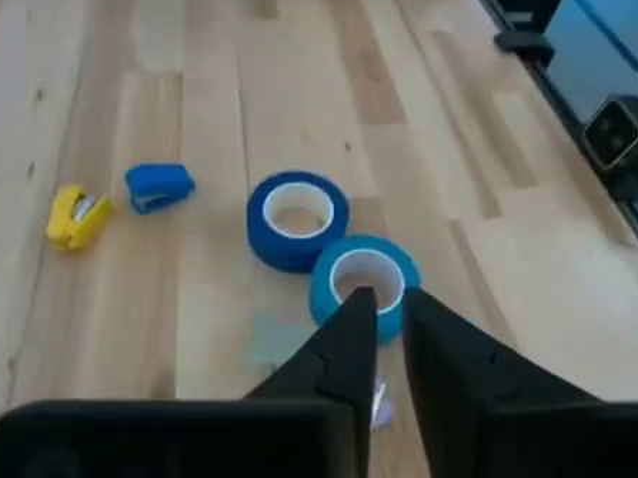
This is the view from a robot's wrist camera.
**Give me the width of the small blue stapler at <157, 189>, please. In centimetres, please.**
about 3.8 centimetres

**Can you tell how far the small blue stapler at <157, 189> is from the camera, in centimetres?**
about 28.4 centimetres

